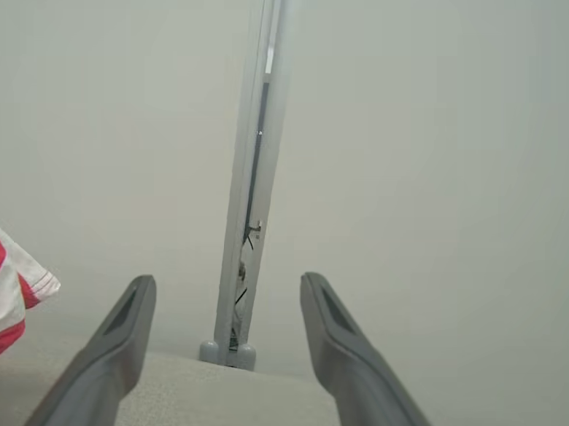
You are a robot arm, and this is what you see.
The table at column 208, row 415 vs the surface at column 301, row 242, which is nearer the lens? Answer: the table at column 208, row 415
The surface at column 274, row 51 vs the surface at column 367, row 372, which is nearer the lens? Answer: the surface at column 367, row 372
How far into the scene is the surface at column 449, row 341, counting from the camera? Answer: around 70.1 cm
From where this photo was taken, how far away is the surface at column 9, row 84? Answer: around 60.3 cm
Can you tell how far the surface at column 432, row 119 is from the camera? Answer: around 64.0 cm
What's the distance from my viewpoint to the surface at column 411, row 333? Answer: around 70.0 cm
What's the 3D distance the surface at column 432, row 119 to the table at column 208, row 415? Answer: around 55.8 cm
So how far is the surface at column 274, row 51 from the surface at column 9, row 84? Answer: around 47.9 cm
